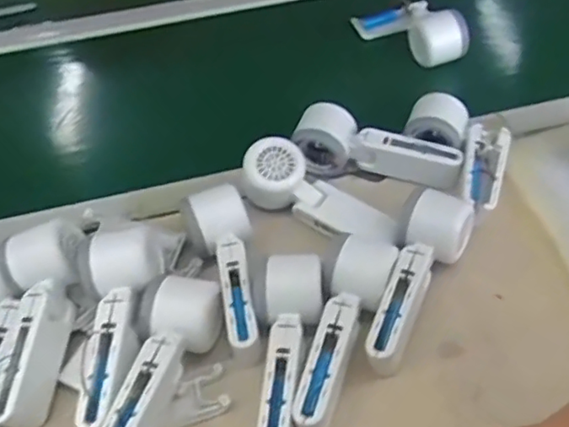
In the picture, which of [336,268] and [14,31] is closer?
[336,268]

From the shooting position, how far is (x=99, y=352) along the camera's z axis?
0.472 m

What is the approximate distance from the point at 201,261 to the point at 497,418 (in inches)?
11.19

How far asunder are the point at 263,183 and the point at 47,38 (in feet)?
1.690

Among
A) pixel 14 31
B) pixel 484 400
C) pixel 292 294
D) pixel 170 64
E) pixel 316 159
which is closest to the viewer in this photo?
pixel 484 400

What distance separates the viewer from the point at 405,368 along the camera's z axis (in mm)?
478

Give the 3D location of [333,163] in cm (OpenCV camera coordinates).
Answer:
(4.9, -5.0, 60.6)

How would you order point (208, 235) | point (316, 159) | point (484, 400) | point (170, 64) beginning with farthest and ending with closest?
point (170, 64) → point (316, 159) → point (208, 235) → point (484, 400)

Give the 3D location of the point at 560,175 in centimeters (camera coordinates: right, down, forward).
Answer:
(27.3, -3.7, 58.1)

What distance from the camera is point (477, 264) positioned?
0.535 m

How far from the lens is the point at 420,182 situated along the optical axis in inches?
23.66

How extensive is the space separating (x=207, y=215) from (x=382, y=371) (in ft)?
0.670

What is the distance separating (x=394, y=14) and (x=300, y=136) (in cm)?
27.1

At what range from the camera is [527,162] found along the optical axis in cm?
59.2

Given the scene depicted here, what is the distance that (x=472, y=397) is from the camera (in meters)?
0.456

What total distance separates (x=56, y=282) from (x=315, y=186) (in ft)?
0.784

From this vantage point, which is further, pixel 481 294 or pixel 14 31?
pixel 14 31

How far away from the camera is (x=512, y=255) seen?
1.758 feet

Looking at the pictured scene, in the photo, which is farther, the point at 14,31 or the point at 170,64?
the point at 170,64

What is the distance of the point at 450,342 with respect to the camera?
0.491 metres

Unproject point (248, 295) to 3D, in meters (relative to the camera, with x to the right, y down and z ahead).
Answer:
(-0.029, 0.067, 0.507)

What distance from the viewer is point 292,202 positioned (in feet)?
1.930

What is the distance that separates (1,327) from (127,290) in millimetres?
105
